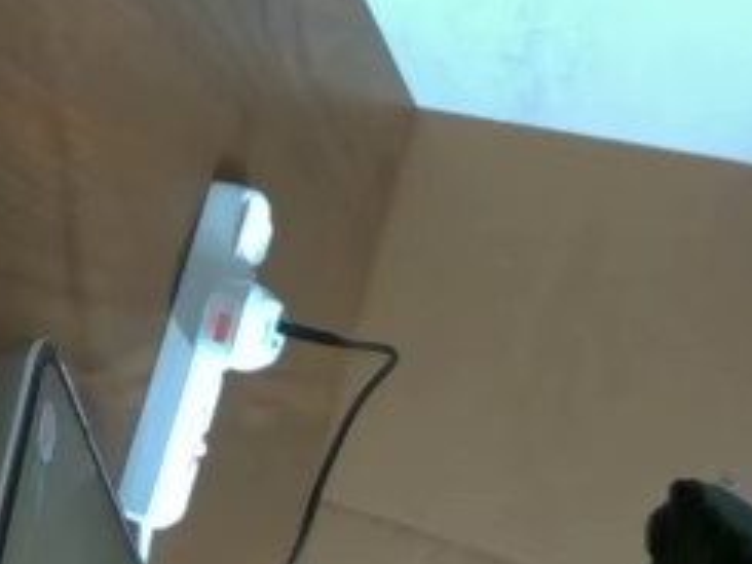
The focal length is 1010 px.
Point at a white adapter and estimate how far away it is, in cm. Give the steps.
Pixel: (223, 337)
Opposite edges: (169, 525), (264, 196)
Size in pixels = sqrt((264 - 169)^2 + (525 - 196)^2) = 342 px
Real size ≈ 20.8 cm
Distance from the camera = focal length * real size / size in pixels = 1010 * 20.8 / 342 = 61.4 cm
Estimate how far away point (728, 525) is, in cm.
8.3
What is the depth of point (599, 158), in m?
0.987
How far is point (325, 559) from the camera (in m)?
0.944
